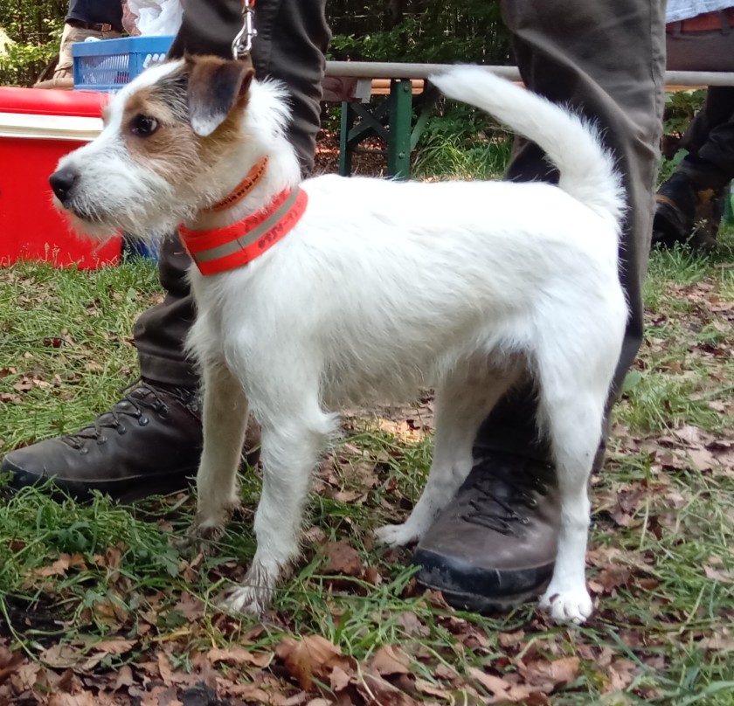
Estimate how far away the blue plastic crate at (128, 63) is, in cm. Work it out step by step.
Edges: (72, 48), (174, 40)
Actual size: about 20.7 cm
Size in the image = sqrt((174 - 72)^2 + (48 - 40)^2) = 102 px
Focal length: about 890 px
Depth = focal length * actual size / size in the image = 890 * 20.7 / 102 = 180.6 cm
